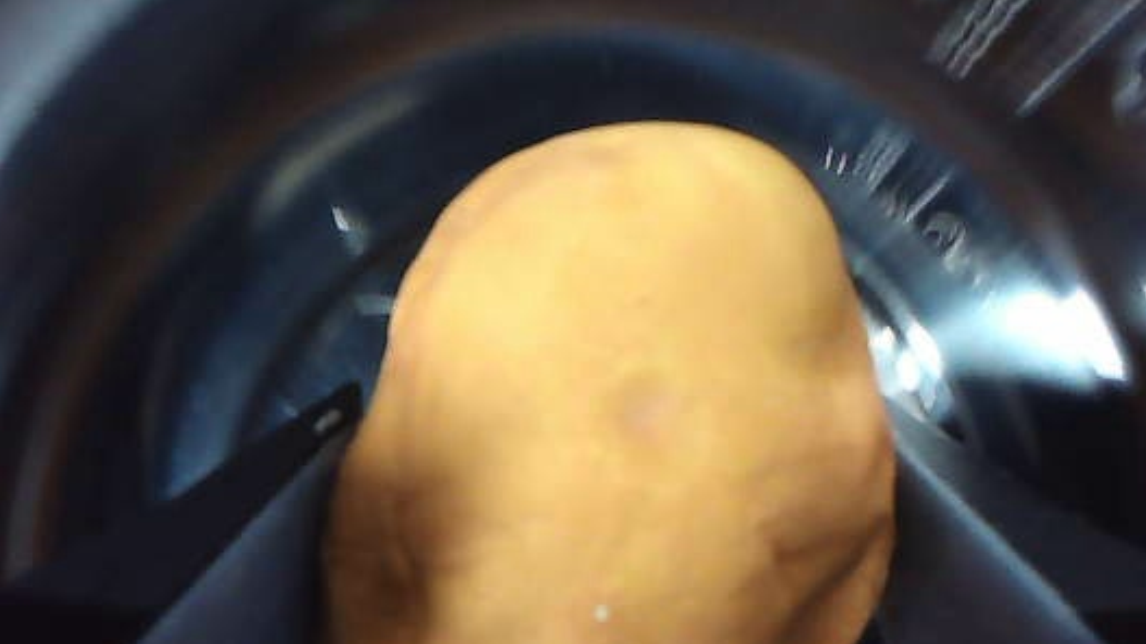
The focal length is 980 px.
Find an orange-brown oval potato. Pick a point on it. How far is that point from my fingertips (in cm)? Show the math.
Where the fingertips would meet: at (605, 407), depth ~ 13.4 cm
Orange-brown oval potato: at (620, 451), depth ~ 8.4 cm
Ahead = object depth - fingertip depth = 8.4 - 13.4 = -5.0 cm
Right of the fingertips ~ 0.1 cm
Down from the fingertips ~ -0.6 cm
Total distance = sqrt(ahead**2 + right**2 + down**2) = sqrt((-5.0)**2 + 0.1**2 + (-0.6)**2) = 5.0 cm
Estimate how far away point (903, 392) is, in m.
0.17
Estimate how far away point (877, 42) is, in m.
0.14
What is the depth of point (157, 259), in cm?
15.5
